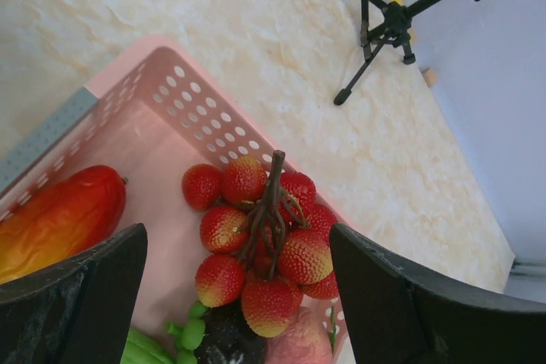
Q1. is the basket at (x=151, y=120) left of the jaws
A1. Yes.

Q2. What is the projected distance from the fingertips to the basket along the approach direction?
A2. 141 millimeters.

